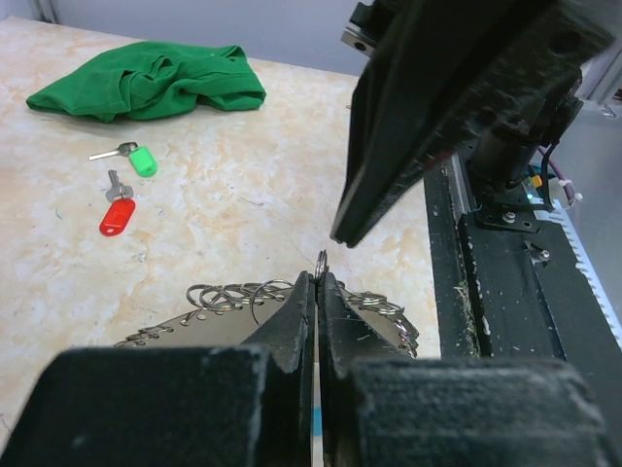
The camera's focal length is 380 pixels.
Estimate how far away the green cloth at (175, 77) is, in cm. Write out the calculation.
Real span ≈ 26.1 cm
Endpoints: (40, 91), (252, 70)
Apparent span = sqrt((252 - 40)^2 + (91 - 70)^2) = 213 px
Depth = focal length * real span / apparent span = 380 * 26.1 / 213 = 46.6 cm
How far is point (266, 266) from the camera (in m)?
0.345
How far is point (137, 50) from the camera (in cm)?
50.6
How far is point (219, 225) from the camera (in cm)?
37.1
